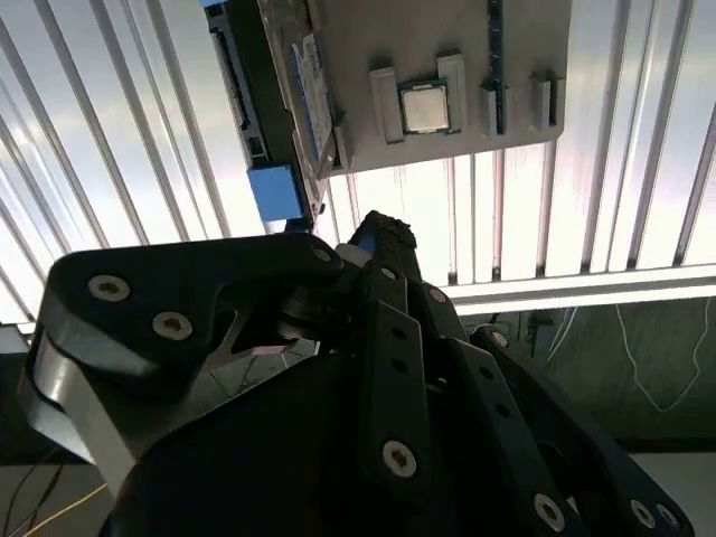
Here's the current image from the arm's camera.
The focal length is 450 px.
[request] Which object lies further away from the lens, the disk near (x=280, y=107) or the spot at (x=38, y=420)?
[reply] That's the disk near (x=280, y=107).
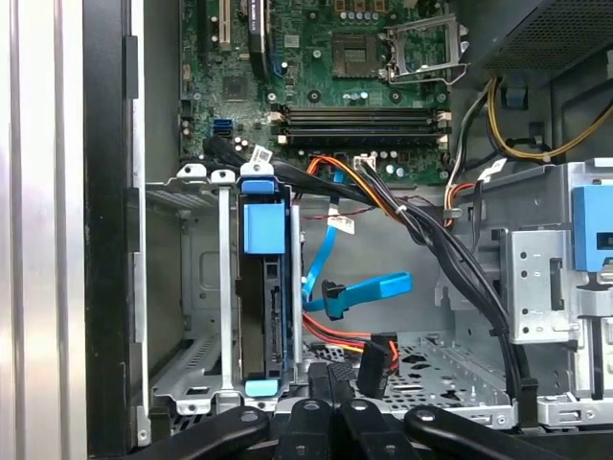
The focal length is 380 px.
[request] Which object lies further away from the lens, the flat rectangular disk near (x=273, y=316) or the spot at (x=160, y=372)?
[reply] That's the spot at (x=160, y=372).
